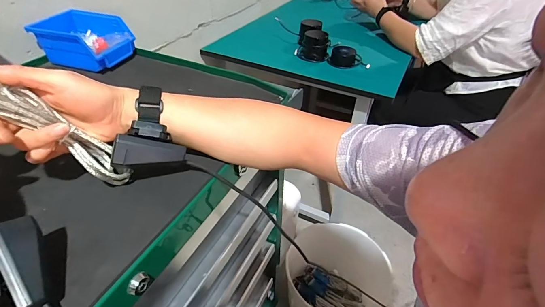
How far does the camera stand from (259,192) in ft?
1.79

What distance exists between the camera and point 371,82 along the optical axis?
0.82 m

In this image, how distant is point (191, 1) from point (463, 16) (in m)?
0.77

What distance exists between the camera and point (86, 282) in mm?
262

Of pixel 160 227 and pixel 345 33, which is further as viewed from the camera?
pixel 345 33

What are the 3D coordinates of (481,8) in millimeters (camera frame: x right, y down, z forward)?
(561, -389, 820)

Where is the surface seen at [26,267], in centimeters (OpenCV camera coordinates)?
(-18.3, 8.5, 22.6)

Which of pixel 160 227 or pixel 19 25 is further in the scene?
pixel 19 25

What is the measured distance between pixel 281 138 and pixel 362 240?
77.0 centimetres

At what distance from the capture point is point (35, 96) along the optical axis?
0.29 m

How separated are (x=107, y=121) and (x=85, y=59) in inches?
12.08

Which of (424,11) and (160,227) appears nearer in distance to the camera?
(160,227)

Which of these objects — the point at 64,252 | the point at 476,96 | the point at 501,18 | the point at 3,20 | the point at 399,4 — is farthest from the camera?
the point at 399,4

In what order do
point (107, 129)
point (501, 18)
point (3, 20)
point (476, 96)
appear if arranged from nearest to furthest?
point (107, 129) → point (3, 20) → point (501, 18) → point (476, 96)

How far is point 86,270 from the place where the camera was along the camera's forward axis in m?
0.27

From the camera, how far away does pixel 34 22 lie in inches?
21.94

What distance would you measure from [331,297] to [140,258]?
2.958 feet

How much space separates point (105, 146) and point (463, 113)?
3.687 ft

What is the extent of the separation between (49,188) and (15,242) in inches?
5.11

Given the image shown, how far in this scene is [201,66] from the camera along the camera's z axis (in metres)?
0.56

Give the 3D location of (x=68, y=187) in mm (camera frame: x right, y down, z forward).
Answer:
(-230, 38, 344)

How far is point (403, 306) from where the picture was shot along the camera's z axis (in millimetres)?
1118

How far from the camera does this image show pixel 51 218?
1.016 feet
